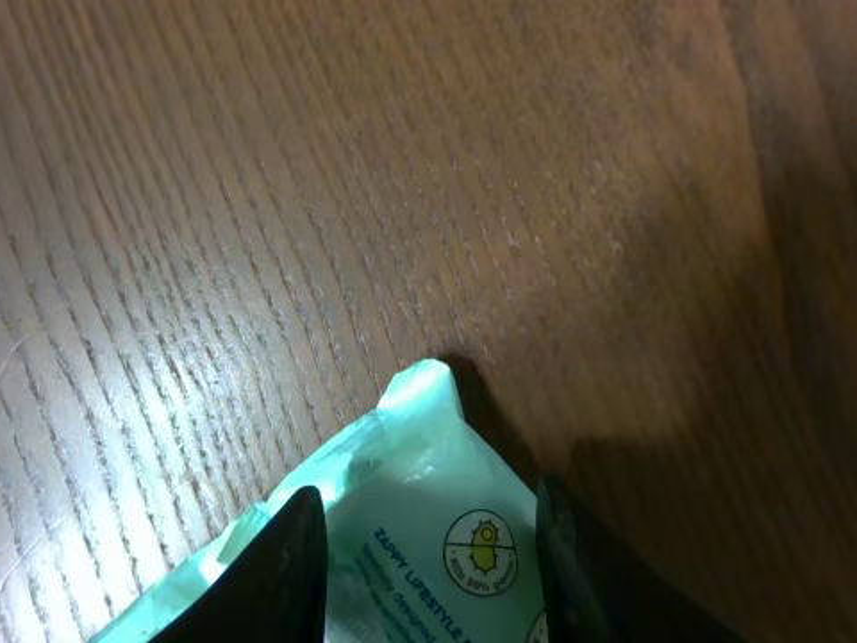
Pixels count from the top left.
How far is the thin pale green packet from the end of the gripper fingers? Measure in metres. 0.005 metres
